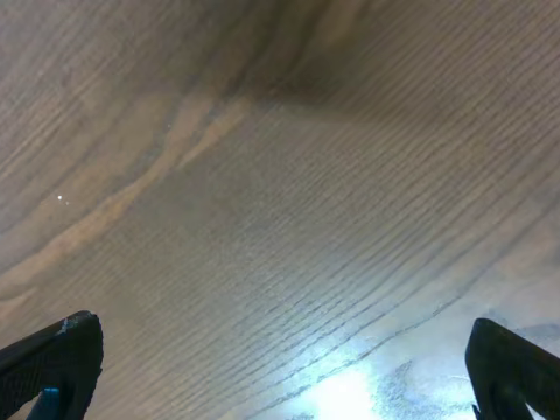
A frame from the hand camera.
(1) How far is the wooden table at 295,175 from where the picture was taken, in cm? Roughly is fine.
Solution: Roughly 23 cm
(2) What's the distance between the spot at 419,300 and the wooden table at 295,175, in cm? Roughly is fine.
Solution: Roughly 11 cm
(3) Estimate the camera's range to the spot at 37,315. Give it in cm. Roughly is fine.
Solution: Roughly 28 cm
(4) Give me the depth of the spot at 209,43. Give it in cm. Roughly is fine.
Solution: Roughly 24 cm
